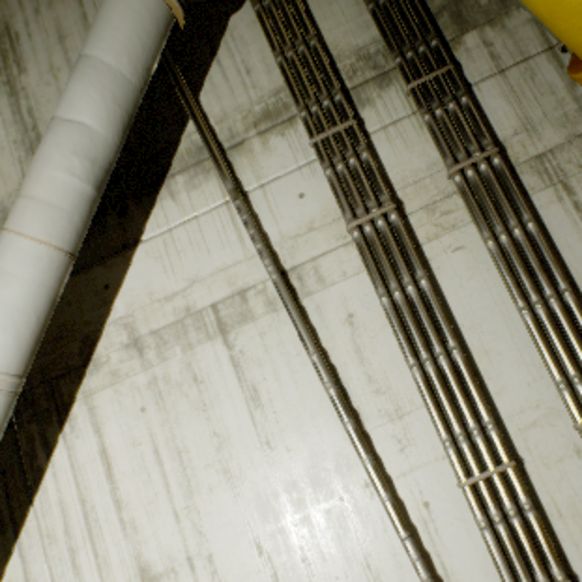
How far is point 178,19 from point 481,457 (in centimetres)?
400

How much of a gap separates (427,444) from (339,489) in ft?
2.47

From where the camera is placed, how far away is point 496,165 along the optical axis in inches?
182

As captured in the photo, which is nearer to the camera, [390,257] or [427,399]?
[427,399]

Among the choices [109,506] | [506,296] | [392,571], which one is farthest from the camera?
[109,506]

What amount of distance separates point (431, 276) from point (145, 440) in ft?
8.87

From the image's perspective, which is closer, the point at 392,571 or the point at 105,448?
the point at 392,571

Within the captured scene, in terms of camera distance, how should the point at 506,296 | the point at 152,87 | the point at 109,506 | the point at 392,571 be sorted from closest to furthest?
the point at 392,571 → the point at 506,296 → the point at 109,506 → the point at 152,87

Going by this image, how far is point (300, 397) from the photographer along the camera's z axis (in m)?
4.73

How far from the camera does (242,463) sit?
4730 millimetres

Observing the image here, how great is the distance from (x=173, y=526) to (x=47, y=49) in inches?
189

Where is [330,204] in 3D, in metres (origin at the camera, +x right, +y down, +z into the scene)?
(0.36, -0.71, 5.09)

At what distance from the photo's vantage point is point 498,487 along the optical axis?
4.02 m

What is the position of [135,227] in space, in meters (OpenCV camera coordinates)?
(-1.36, -0.55, 5.57)

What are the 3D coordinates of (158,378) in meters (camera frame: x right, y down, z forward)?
(-1.09, 0.76, 5.12)

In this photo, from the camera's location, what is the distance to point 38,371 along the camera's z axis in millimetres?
5468

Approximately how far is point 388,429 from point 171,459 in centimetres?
179

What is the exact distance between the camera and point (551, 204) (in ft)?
15.0

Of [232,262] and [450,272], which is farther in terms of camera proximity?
[232,262]

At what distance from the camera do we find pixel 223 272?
521 centimetres

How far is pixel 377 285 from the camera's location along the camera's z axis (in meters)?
4.65

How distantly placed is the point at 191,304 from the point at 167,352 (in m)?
0.46

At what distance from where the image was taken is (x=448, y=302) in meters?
4.59
